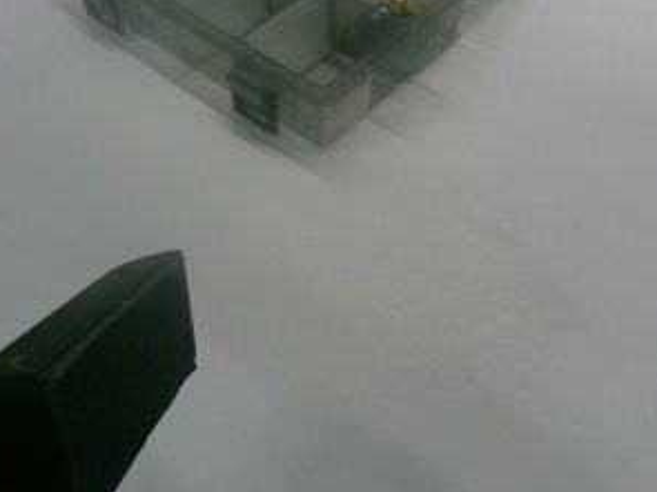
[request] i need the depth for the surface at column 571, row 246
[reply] 0.214 m
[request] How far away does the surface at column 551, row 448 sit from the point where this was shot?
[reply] 0.170 m
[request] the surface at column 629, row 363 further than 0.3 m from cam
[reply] No
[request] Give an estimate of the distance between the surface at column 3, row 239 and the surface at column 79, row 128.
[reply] 0.067 m
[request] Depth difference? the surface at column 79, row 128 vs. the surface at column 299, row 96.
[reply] 0.036 m
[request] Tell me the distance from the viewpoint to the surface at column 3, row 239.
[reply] 0.221 m
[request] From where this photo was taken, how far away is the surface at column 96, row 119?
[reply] 0.257 m
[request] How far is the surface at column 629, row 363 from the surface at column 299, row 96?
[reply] 0.180 m
